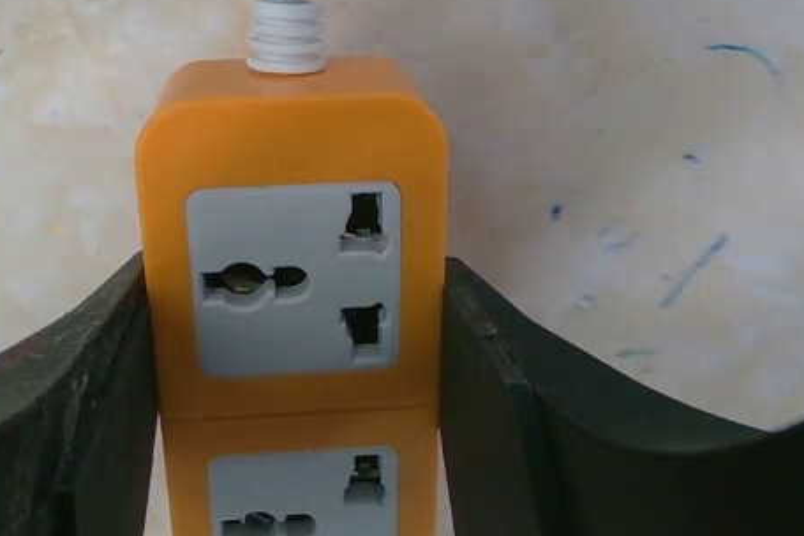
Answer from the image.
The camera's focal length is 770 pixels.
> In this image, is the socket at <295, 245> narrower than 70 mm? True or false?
True
